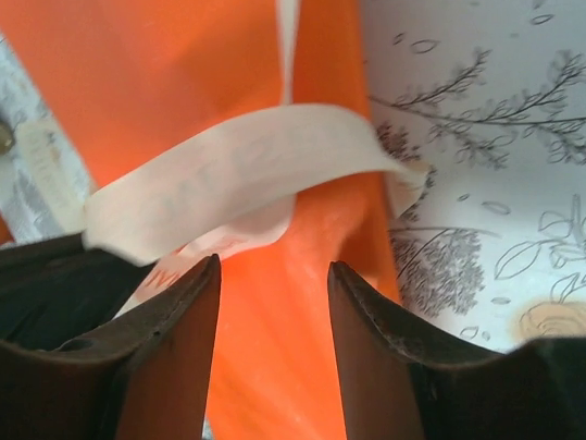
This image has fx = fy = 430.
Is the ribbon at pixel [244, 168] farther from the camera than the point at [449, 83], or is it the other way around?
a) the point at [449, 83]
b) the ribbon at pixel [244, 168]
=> a) the point at [449, 83]
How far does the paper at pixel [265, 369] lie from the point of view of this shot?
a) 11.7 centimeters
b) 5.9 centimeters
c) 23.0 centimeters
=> c) 23.0 centimeters
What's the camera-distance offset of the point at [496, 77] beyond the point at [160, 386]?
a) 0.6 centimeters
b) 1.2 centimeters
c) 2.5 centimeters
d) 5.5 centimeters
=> d) 5.5 centimeters
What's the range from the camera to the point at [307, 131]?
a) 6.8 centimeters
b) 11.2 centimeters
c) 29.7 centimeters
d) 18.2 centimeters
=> b) 11.2 centimeters
